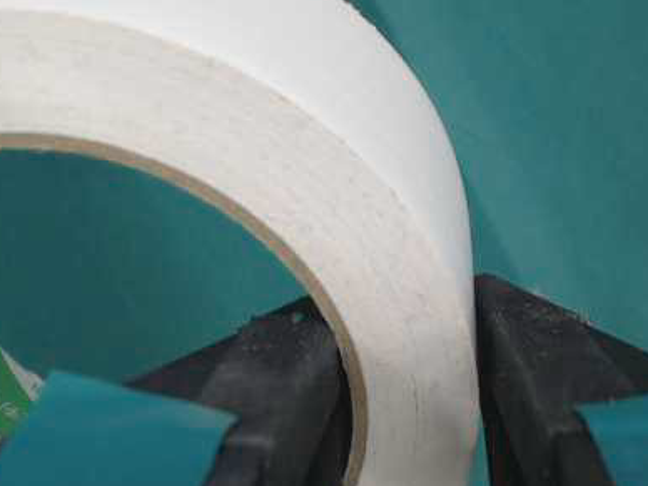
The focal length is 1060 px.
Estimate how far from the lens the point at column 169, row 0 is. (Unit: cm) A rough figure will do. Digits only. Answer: 12
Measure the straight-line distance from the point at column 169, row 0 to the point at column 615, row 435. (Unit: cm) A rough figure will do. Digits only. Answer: 7
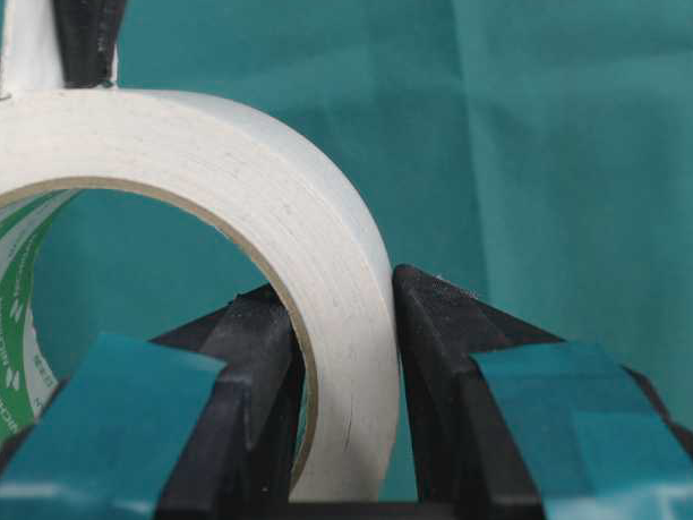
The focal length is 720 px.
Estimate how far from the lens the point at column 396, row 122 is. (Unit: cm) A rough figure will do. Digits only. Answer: 37
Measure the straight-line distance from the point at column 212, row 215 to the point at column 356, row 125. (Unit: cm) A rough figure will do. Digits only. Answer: 26
